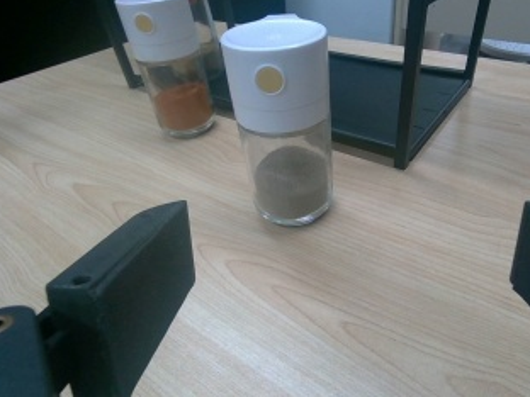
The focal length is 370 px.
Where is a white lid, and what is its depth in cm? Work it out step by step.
Pixel: (155, 11)
Endpoints: (125, 34), (191, 15)
Span in the image = sqrt((191 - 125)**2 + (34 - 15)**2) = 69 px
Real span ~ 6.0 cm
Depth = focal length * real span / span in the image = 370 * 6.0 / 69 = 32.2 cm
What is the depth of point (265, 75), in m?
0.204
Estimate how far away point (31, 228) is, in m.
0.297
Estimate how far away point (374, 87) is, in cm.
46.7
